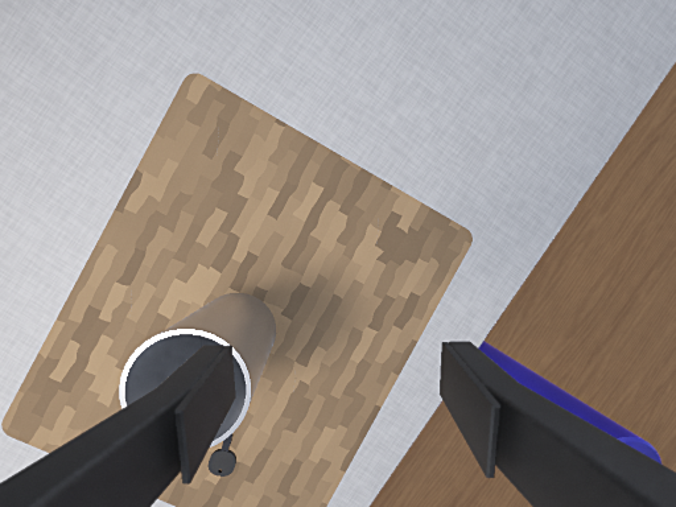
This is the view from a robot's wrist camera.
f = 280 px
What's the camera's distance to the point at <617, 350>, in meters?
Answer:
1.355m
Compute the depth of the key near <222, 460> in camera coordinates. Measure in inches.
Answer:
11.3in
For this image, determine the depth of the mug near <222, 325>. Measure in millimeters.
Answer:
189mm
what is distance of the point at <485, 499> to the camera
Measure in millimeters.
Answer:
1346mm
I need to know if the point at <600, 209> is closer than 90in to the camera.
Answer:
yes
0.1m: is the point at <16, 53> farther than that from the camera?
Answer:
yes
